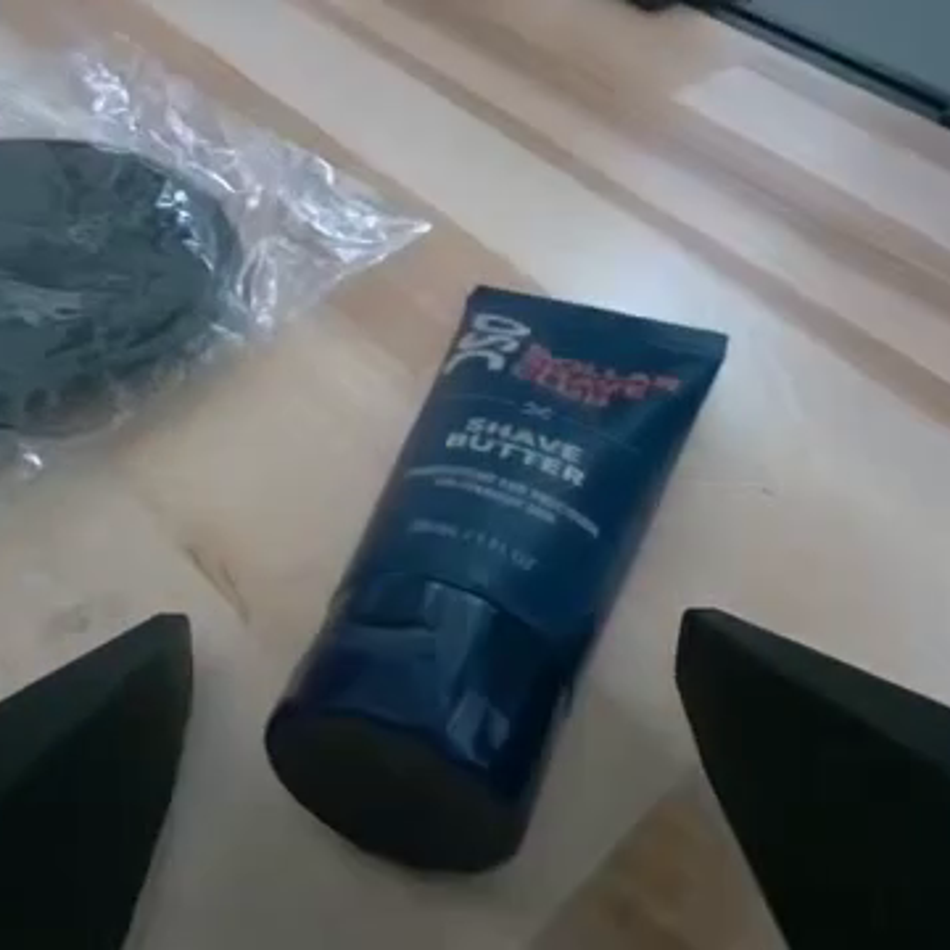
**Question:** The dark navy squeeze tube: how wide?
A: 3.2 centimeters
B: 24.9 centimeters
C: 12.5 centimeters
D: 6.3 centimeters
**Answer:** A

